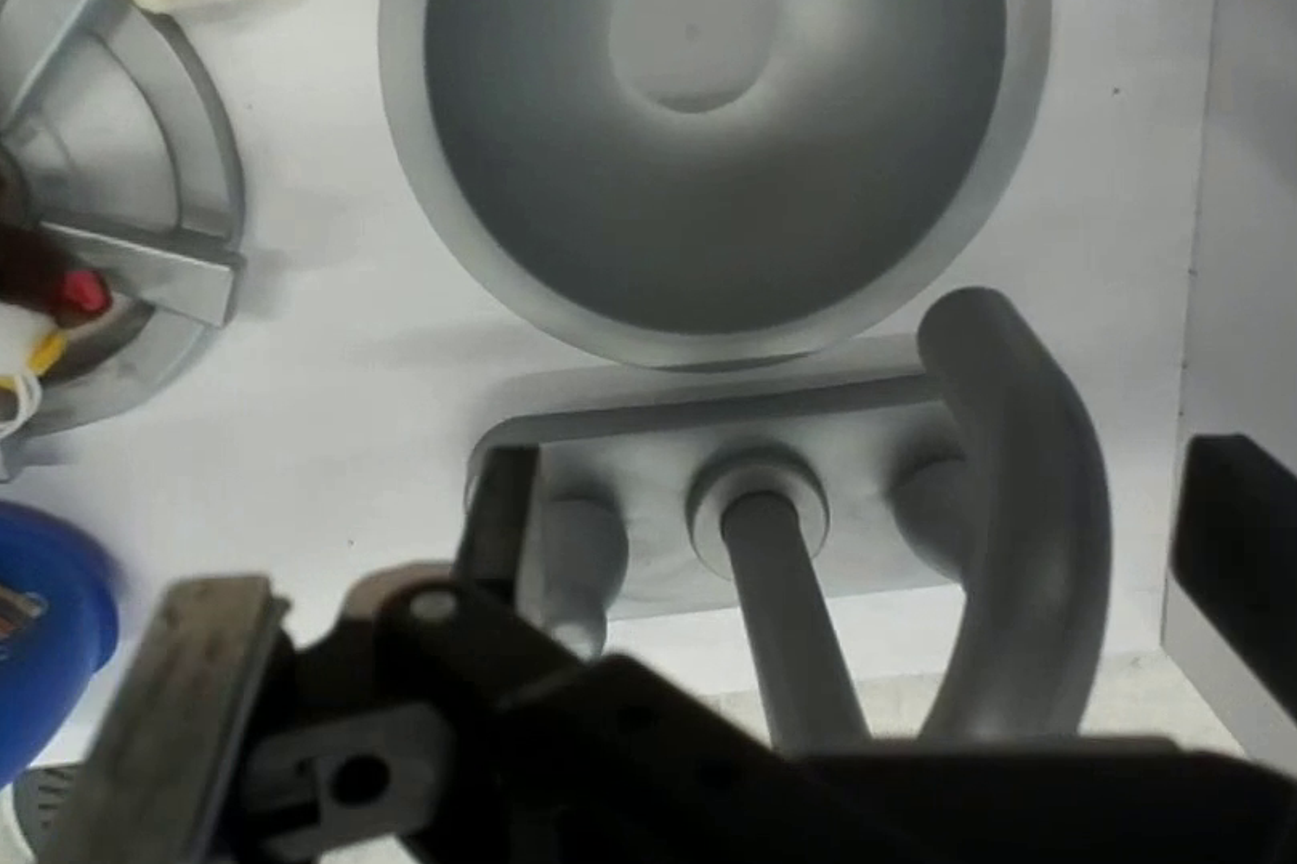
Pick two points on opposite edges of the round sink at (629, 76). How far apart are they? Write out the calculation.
True size: about 16.3 cm
Edge pixels: (380, 76), (1046, 76)
Apparent size = 1046 - 380 = 666 px
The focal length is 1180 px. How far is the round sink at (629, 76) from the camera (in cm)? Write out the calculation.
Depth = focal length * true size / apparent size = 1180 * 16.3 / 666 = 28.9 cm
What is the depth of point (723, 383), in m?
0.316
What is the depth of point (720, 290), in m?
0.306
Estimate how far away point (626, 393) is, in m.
0.314
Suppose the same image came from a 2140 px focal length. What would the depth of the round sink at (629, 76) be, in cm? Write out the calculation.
Depth = focal length * true size / apparent size = 2140 * 16.3 / 666 = 52.4 cm
